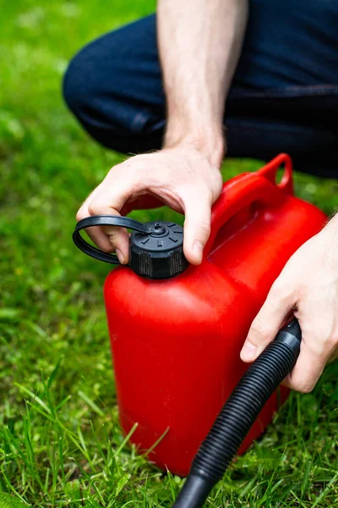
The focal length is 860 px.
### Verify: width of the black corrugated hose at <240, 415> > 40 millimeters?
A. No
B. Yes
A. No

### Tell me: the canister carry handle at <251, 193> or the black corrugated hose at <240, 415>, which is nearer the camera?
A. the canister carry handle
B. the black corrugated hose
B. the black corrugated hose

### How wide is the black screw cap where the fingers would close on it?
A. 56 millimeters
B. 33 millimeters
A. 56 millimeters

